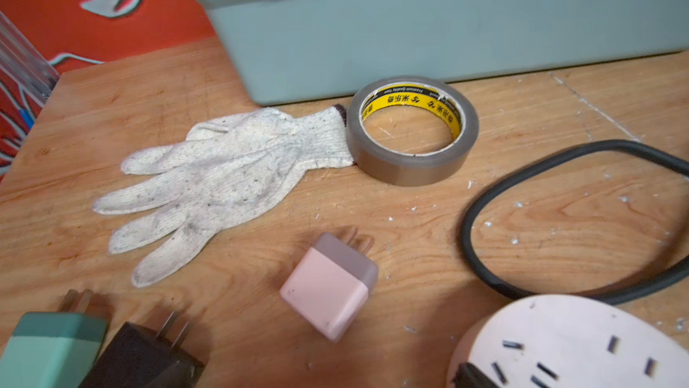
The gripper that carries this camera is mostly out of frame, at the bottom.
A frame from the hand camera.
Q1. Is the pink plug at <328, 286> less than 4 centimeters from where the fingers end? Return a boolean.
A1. False

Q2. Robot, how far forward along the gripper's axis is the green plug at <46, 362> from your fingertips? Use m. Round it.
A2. 0.04 meters from the fingertips.

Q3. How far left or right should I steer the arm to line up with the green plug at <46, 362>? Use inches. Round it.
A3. Something like 6 inches left.

